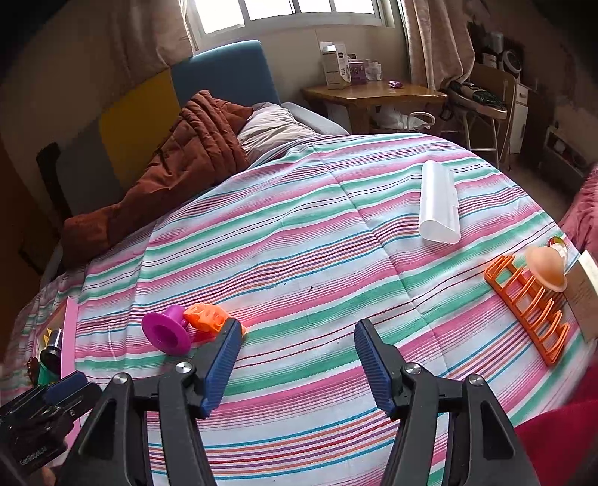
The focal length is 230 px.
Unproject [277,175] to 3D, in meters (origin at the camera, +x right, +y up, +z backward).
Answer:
(-0.035, 0.147, -0.372)

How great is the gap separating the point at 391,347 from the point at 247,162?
0.455m

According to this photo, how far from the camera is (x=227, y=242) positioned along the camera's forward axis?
295mm

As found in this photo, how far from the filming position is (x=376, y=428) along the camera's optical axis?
129 millimetres

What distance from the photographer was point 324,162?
0.375m

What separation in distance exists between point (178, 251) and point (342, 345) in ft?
0.853

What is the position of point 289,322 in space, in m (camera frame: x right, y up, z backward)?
(-0.007, -0.056, -0.208)

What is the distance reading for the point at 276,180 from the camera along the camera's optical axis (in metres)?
0.363

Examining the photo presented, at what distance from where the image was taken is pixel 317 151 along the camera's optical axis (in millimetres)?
398

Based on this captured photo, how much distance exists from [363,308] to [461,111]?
5.114ft

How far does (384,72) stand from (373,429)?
1520 millimetres

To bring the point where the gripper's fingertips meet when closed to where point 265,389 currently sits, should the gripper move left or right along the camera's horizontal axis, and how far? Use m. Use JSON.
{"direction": "left", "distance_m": 0.028}

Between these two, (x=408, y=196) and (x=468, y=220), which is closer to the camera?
(x=468, y=220)

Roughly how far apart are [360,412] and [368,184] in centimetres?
29.6

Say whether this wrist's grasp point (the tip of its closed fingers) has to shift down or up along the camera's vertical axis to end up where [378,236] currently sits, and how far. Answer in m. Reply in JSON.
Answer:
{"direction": "up", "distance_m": 0.065}

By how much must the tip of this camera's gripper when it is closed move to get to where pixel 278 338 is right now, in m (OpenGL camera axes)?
(-0.018, -0.032, -0.070)

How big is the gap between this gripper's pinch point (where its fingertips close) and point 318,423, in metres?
0.088

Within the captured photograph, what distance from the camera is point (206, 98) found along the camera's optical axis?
0.449 metres

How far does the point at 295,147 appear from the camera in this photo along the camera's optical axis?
0.423 meters

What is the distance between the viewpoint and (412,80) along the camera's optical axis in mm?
932

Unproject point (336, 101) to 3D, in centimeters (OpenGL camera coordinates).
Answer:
(14.3, 57.9, -68.0)

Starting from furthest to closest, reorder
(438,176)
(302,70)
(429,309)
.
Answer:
(302,70) → (438,176) → (429,309)

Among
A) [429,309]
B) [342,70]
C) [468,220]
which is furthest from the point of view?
[342,70]

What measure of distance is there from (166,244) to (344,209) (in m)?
0.271

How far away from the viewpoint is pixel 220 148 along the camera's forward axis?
405 millimetres

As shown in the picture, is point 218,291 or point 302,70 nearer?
point 218,291

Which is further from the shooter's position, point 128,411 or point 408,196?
point 408,196
